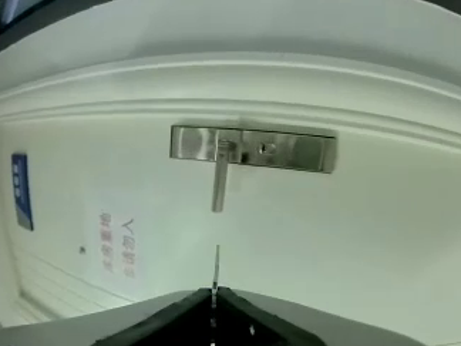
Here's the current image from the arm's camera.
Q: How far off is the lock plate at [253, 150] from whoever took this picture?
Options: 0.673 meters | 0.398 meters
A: 0.398 meters
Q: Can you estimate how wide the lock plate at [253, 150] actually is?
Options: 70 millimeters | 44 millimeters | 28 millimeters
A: 70 millimeters
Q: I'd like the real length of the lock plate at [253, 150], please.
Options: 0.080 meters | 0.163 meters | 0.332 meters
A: 0.332 meters
